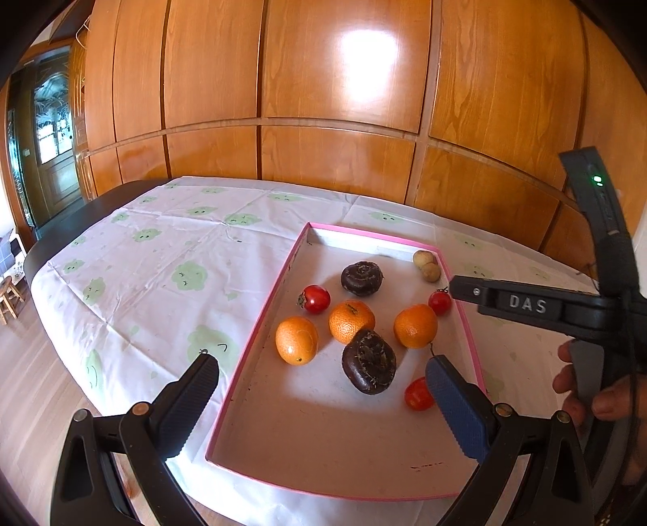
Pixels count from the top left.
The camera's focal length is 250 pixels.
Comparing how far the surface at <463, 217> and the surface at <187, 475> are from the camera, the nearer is the surface at <187, 475>.
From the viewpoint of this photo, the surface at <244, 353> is 6.5 inches away.
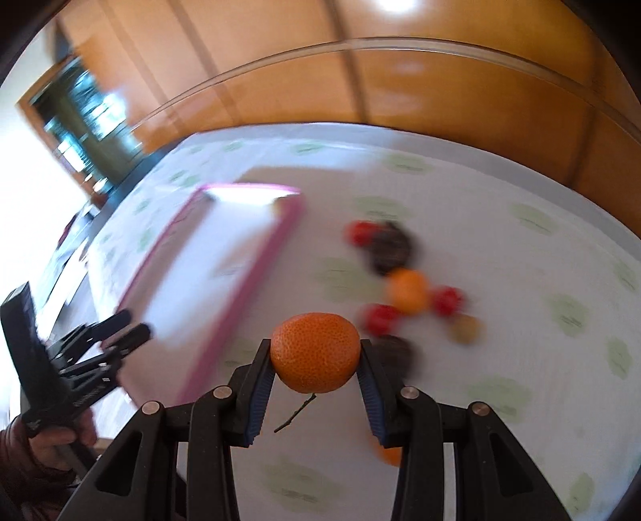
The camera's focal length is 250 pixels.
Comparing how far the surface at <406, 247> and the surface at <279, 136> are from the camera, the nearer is the surface at <406, 247>.
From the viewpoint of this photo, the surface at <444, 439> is 2.5 inches away.
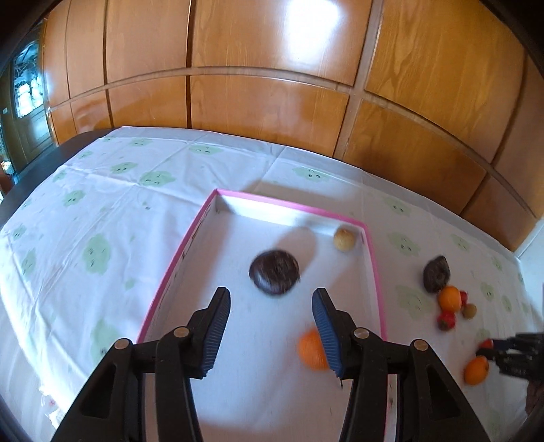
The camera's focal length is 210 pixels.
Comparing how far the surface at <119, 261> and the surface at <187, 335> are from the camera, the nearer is the surface at <187, 335>.
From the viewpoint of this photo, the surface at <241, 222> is 9.5 inches away.
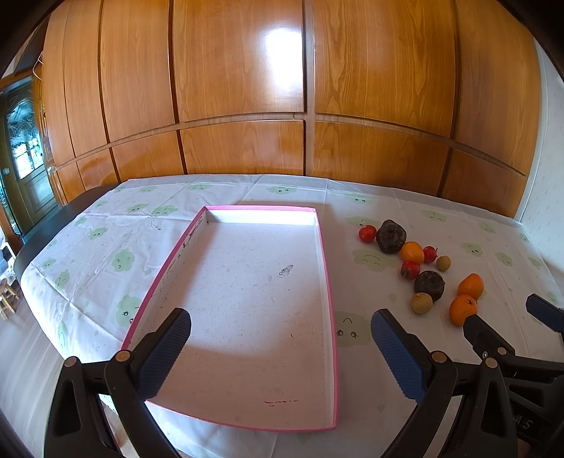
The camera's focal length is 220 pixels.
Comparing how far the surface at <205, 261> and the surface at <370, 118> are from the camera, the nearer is the surface at <205, 261>.
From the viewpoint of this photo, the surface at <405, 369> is 2.5 inches away.
